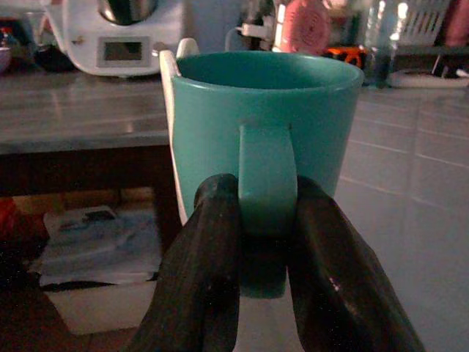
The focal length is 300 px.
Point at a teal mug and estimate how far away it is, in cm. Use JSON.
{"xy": [264, 117], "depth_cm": 8.8}
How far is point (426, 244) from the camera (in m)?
0.198
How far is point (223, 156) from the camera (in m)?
0.099
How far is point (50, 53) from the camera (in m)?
0.847
